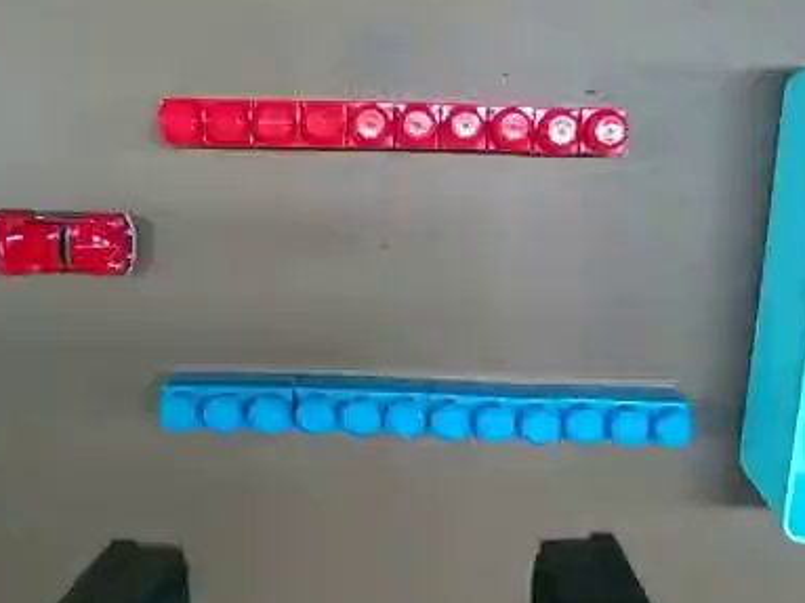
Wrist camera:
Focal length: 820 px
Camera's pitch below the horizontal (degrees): 79
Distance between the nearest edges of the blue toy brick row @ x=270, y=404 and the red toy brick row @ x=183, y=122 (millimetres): 162
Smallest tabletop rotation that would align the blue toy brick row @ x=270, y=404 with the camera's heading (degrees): 87
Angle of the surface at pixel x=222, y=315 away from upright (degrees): 90
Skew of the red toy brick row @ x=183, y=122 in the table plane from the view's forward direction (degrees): 88
